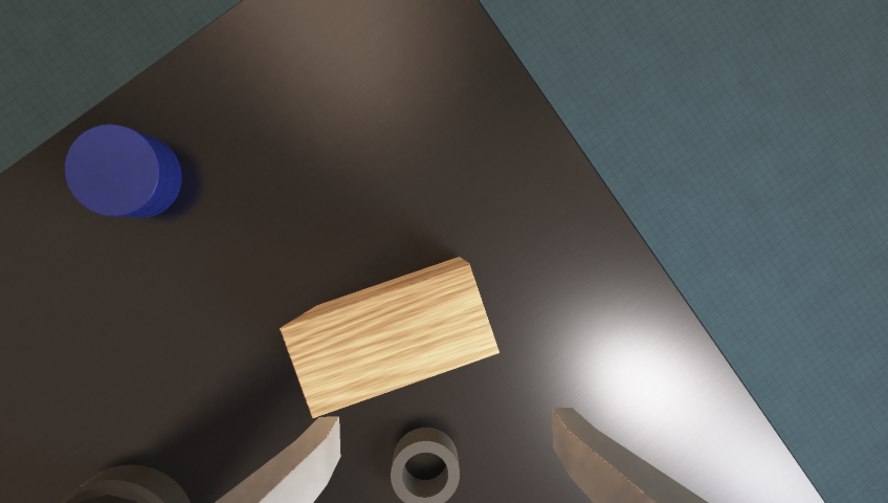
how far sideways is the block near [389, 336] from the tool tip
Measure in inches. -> left by 1.2
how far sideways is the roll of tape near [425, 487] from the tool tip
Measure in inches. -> left by 0.5
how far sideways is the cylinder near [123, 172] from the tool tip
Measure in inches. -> left by 8.1
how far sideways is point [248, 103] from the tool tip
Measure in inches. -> left by 5.4
